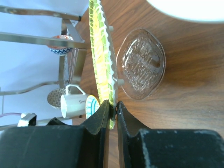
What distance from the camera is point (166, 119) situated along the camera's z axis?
10.37 inches

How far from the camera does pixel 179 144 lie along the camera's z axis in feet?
0.103

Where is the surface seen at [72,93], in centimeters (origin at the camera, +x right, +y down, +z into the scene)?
(-16.3, 3.0, 52.8)

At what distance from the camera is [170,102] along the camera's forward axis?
0.253 metres

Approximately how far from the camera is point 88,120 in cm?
8.9

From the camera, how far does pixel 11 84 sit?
2.359ft

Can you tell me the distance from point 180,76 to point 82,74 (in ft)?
1.565

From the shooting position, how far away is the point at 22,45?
0.674 metres

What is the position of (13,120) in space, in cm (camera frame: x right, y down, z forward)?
(-52.9, 17.8, 71.0)

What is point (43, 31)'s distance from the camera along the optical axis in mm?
705

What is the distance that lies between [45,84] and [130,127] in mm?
810

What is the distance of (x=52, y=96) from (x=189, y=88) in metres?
0.573

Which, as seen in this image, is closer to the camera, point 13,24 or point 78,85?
point 78,85

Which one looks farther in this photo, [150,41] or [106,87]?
[150,41]

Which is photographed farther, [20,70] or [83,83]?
[20,70]

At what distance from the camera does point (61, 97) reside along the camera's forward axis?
20.05 inches

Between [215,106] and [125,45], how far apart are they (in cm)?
23.7
